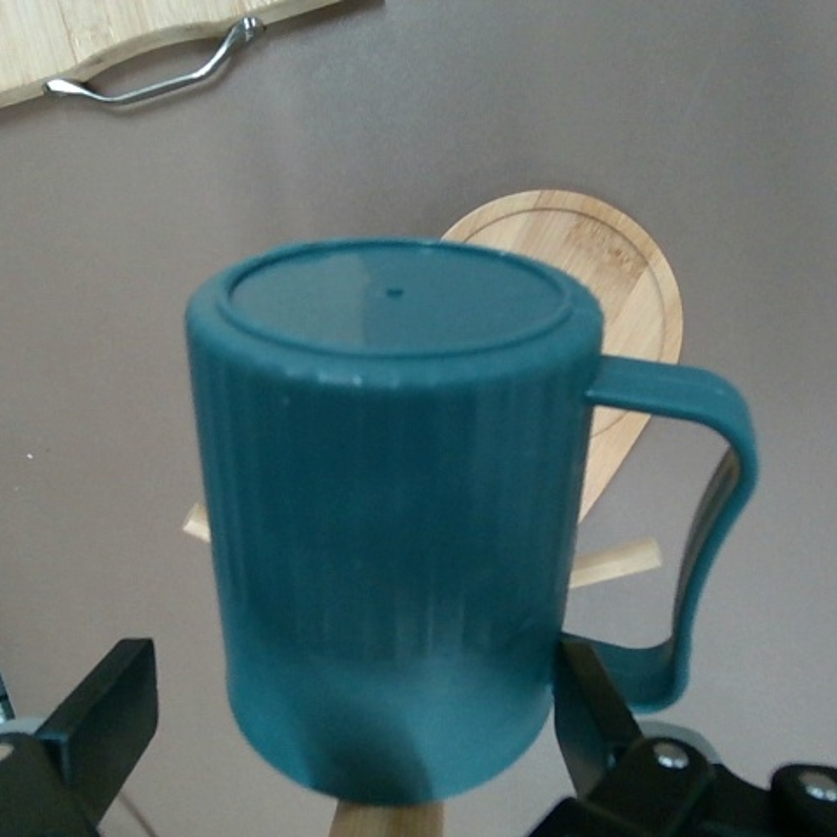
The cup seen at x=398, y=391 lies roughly 0.095 meters from the fingertips.
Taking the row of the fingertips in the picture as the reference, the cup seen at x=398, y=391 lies above it.
